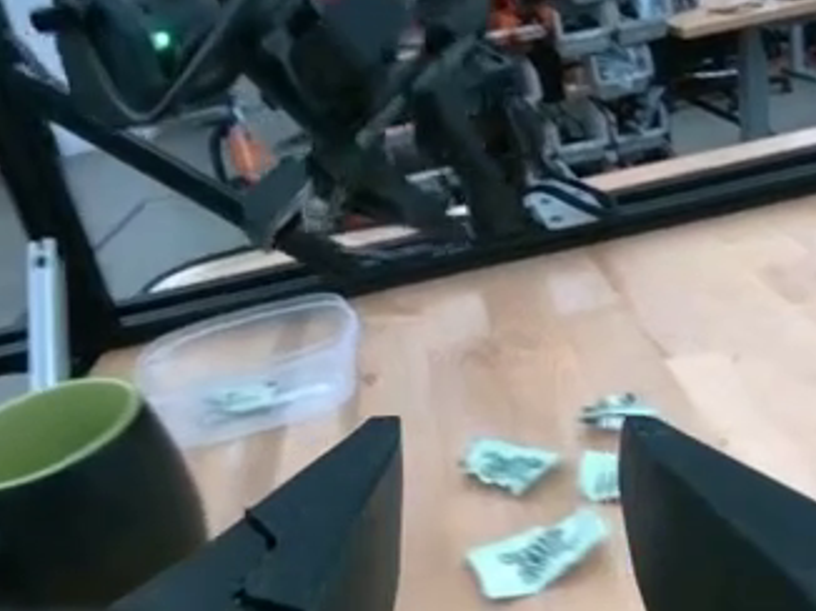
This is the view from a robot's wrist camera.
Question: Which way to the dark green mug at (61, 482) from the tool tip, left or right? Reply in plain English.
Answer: Compared with the jaws, the dark green mug at (61, 482) is off to the left.

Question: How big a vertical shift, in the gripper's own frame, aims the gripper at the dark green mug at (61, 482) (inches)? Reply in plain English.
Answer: The gripper's vertical error to the dark green mug at (61, 482), expressed in its own frame, is 4.5 inches down.

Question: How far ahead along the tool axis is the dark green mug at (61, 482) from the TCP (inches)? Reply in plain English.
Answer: Only counting the approach direction, the dark green mug at (61, 482) is forward of the fingertip plane by 6.6 inches.

